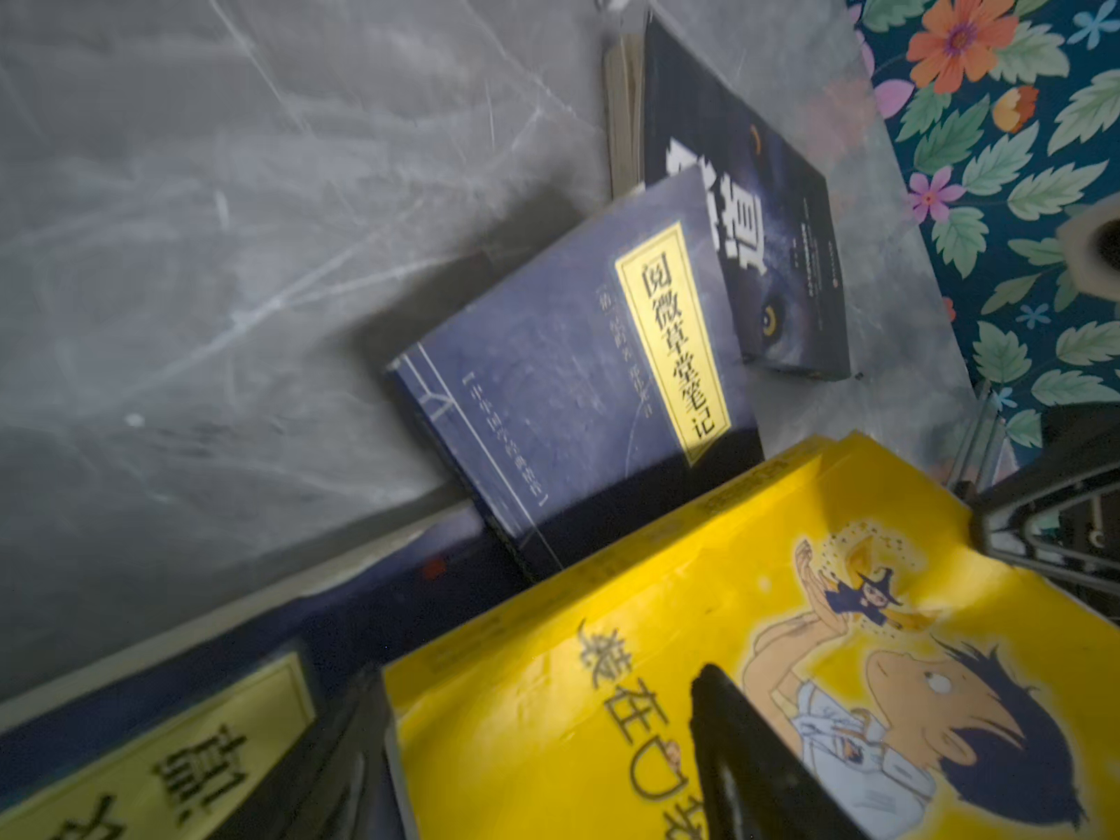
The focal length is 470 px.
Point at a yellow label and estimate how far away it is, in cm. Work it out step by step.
Position in the image: (652, 269)
Edge pixels: (647, 241), (701, 455)
Apparent size = √((701 − 647)² + (455 − 241)²) = 221 px
Real size ≈ 8.6 cm
Distance from the camera = focal length × real size ÷ apparent size = 470 × 8.6 ÷ 221 = 18.3 cm
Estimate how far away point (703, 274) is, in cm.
18.9
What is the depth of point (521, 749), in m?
0.111
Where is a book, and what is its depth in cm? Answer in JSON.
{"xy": [680, 124], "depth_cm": 24.4}
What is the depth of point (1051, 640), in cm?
15.6
